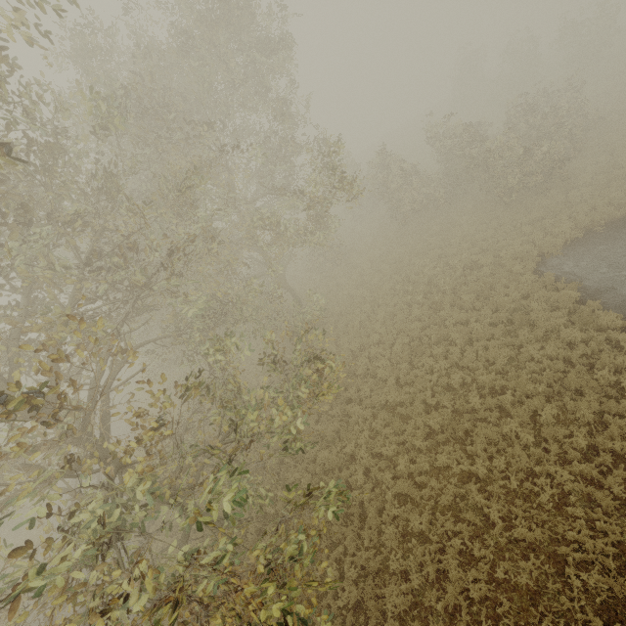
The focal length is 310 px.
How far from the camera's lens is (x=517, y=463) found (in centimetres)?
942

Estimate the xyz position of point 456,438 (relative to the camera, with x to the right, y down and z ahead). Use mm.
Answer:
(5043, 4423, 11016)

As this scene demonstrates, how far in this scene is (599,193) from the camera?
1678 cm

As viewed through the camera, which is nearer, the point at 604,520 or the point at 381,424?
the point at 604,520

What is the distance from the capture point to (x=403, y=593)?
8625 millimetres

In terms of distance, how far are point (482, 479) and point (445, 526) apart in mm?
1832

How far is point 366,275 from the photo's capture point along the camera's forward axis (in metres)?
21.6

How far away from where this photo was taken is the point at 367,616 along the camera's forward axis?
8570mm

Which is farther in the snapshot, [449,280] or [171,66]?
[449,280]

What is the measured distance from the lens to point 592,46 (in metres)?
28.6

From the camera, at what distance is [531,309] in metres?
13.3

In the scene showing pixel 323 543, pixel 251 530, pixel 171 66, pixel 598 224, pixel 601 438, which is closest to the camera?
pixel 601 438

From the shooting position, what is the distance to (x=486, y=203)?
2109 centimetres

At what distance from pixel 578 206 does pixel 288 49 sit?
1648 cm

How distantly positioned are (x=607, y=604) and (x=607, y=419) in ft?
15.1

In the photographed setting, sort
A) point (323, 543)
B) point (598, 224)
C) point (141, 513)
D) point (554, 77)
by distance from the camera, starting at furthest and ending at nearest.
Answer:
point (554, 77)
point (598, 224)
point (323, 543)
point (141, 513)

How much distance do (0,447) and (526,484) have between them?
1292 centimetres

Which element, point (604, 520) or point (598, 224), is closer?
point (604, 520)

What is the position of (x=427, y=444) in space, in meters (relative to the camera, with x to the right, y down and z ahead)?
(4.01, 4.59, 10.92)

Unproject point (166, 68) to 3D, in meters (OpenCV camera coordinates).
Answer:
(-5.50, -9.18, 11.77)

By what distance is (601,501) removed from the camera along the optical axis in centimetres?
819

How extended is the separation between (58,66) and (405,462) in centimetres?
1833
